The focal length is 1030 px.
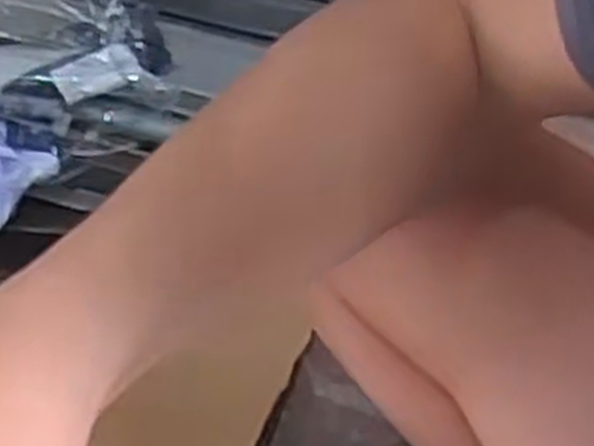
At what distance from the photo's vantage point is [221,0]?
104.0 centimetres

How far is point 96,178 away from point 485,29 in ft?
1.98

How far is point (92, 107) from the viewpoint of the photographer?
2.890 feet

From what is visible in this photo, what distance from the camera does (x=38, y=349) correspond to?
0.27 metres

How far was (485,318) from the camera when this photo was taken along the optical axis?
0.49m

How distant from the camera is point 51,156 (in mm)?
888

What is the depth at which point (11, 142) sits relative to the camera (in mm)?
880

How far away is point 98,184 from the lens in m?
0.94

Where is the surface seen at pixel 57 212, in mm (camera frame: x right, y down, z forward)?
(-221, -9, 946)

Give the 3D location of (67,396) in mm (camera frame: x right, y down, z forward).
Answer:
(-60, 46, 268)

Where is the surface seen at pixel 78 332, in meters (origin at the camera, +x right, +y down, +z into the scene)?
(-0.059, 0.029, 0.274)

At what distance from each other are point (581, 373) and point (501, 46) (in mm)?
203

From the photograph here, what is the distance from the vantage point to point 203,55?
0.96 meters

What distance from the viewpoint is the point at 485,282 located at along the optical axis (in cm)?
48.0

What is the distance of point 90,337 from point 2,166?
612 millimetres
